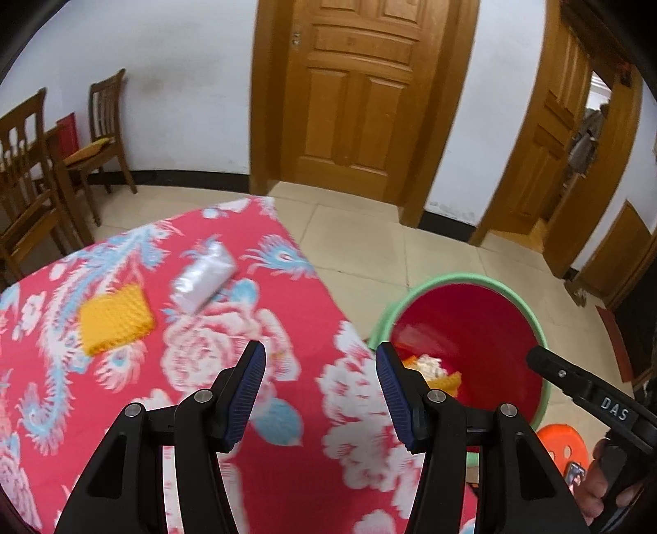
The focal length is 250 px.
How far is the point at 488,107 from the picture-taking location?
2.552 ft

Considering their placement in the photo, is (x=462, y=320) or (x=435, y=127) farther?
(x=435, y=127)

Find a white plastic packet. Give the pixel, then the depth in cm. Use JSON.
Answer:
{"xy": [203, 275], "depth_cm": 21.3}

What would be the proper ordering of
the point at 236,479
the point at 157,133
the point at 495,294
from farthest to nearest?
1. the point at 157,133
2. the point at 495,294
3. the point at 236,479

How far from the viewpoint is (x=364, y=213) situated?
4.544 feet

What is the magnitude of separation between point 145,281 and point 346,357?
225 millimetres

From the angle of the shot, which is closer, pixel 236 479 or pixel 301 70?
pixel 236 479

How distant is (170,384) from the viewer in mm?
165

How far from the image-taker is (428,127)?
103.1 centimetres

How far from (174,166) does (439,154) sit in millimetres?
1562

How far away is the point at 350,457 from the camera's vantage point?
149 mm

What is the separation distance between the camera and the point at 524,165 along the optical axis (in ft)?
3.770

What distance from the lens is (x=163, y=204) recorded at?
127.7 cm

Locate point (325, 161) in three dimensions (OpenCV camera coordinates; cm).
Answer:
(1.0, -71.0, 139.0)

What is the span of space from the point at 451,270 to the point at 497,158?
2.118ft

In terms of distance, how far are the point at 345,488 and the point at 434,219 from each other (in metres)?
1.397

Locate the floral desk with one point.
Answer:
(255, 415)

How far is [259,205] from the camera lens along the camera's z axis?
1.144 feet

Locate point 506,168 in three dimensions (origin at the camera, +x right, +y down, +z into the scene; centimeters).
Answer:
(94.6, -58.5, 96.2)
